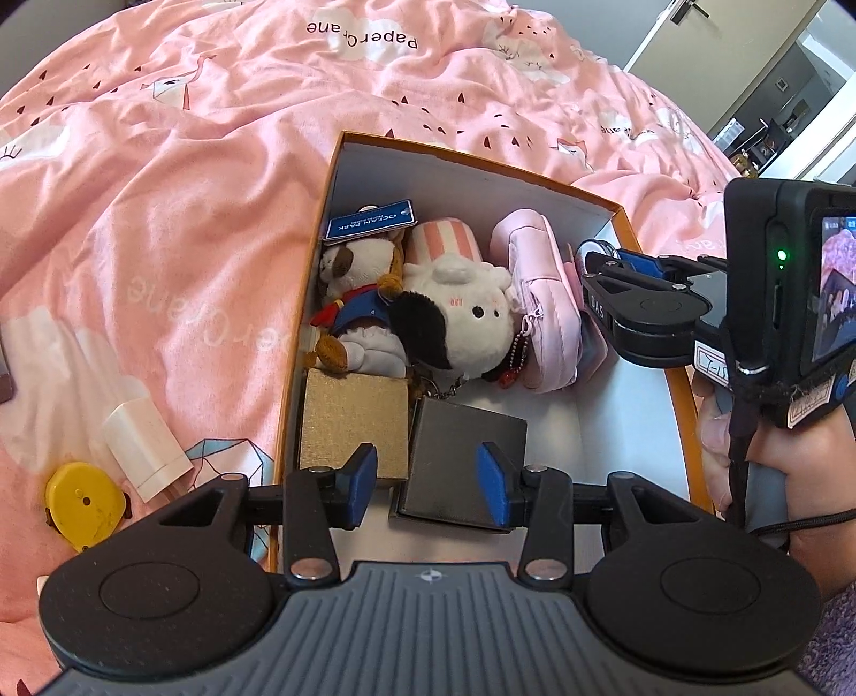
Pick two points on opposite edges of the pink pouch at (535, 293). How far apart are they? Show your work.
Physical size ≈ 12.6 cm
Edge pixels: (513, 212), (562, 387)
Apparent size = √((562 - 513)² + (387 - 212)²) = 182 px
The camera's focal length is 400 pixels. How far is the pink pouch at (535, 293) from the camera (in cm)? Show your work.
Distance = focal length × physical size / apparent size = 400 × 12.6 / 182 = 27.7 cm
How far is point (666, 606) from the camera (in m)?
0.045
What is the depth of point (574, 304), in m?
0.250
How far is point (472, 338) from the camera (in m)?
0.245
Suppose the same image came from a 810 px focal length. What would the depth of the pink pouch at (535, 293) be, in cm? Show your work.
Distance = focal length × physical size / apparent size = 810 × 12.6 / 182 = 56.1 cm
